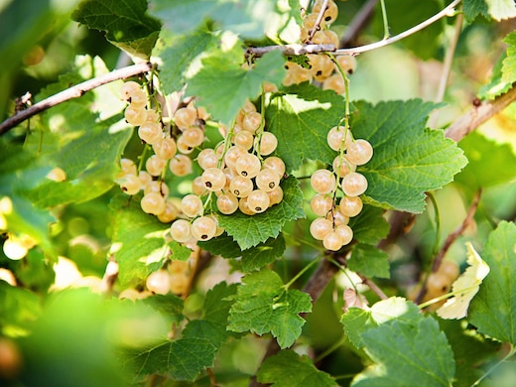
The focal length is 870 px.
range to pixel (124, 236): 12.7 inches
depth to the thin twig at (404, 34): 11.9 inches
viewer distance to the green leaf at (504, 289): 12.3 inches
pixel (272, 306) camera range: 12.1 inches
pixel (117, 119) z distance from camera: 13.4 inches
depth to pixel (155, 227): 12.8 inches
